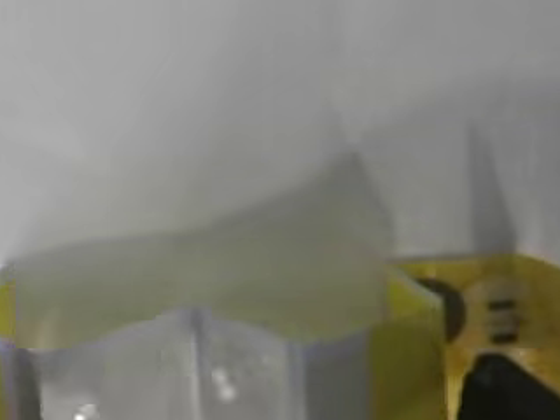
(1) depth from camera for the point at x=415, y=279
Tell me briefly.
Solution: 13.2 cm, roughly.
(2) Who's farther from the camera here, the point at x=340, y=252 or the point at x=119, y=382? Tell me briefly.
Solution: Farther: the point at x=340, y=252
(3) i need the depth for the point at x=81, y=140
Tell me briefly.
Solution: Close to 13.0 cm.
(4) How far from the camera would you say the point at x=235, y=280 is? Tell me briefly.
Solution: 13.2 cm from the camera.
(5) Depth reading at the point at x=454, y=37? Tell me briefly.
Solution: Approximately 12.5 cm.
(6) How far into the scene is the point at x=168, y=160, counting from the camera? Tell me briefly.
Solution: The camera is 13.0 cm from the point at x=168, y=160.
